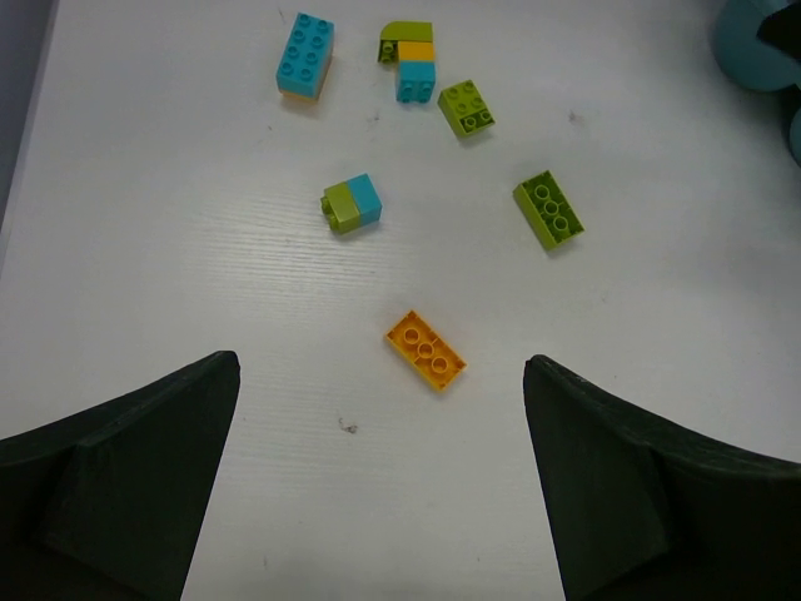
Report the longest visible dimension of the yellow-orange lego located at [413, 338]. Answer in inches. Roughly 2.5 in.
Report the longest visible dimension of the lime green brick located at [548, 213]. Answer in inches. Roughly 2.4 in.
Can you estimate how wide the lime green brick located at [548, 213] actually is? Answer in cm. Roughly 3.7 cm.
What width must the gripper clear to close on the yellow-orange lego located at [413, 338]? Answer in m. Roughly 0.032 m.
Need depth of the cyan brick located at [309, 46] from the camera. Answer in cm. Roughly 40.2 cm.
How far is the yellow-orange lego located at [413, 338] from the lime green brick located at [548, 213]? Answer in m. Roughly 0.161 m.
